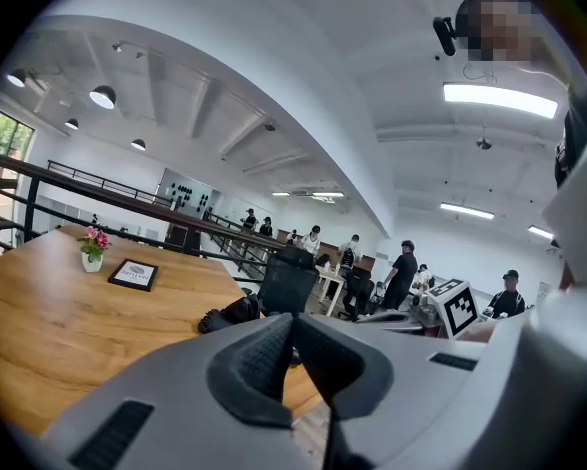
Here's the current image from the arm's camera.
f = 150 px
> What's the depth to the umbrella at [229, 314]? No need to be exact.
About 36 centimetres from the camera.
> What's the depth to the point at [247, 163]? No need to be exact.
About 526 centimetres from the camera.
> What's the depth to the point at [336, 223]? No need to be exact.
About 518 centimetres from the camera.
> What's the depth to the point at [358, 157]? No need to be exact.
About 210 centimetres from the camera.
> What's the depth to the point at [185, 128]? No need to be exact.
About 376 centimetres from the camera.
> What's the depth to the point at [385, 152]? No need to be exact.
About 261 centimetres from the camera.
